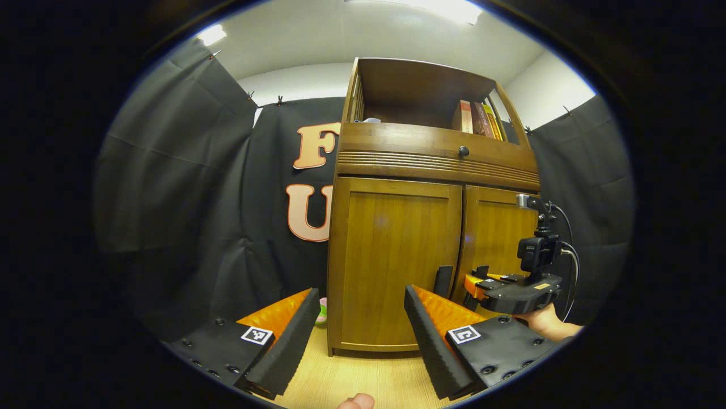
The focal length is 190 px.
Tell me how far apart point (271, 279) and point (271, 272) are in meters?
0.049

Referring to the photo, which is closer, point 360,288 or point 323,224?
point 360,288

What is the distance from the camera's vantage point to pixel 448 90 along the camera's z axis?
22.80 inches

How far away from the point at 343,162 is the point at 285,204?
2.162 feet

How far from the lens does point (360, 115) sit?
672mm

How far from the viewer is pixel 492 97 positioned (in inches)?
20.01

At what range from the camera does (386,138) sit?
1.256 feet

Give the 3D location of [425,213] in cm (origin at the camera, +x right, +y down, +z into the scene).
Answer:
(13.2, 1.6, 36.1)

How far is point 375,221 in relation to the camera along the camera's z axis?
0.366 meters

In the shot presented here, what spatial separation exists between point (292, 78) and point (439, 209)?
1549 millimetres

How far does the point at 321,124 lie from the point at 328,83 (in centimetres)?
49.0

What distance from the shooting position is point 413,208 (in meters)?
0.363

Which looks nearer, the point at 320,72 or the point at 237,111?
the point at 237,111

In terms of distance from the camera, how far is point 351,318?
1.166 ft

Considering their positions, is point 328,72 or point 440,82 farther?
point 328,72

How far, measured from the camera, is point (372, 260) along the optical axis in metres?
0.361

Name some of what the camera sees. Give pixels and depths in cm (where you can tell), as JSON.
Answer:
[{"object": "drawer", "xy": [437, 153], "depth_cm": 36.6}, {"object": "cabinet", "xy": [431, 227], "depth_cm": 35.8}, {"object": "small dark knob", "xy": [463, 150], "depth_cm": 34.4}, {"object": "pale wood floor", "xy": [363, 380]}]

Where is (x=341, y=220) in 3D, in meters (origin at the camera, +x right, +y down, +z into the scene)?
(-0.042, 0.033, 0.367)
